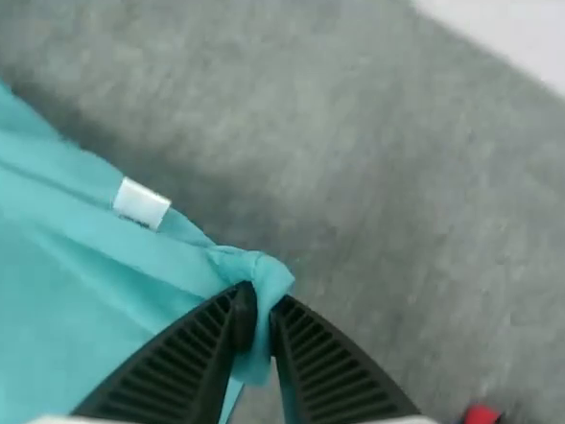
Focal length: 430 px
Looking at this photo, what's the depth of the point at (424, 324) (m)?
0.257m
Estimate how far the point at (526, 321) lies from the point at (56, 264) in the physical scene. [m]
0.277m
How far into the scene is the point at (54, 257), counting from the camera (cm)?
18.9cm
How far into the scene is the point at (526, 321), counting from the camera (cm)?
28.0cm
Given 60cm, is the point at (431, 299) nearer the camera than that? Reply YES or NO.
YES
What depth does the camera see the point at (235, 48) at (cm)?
25.1cm
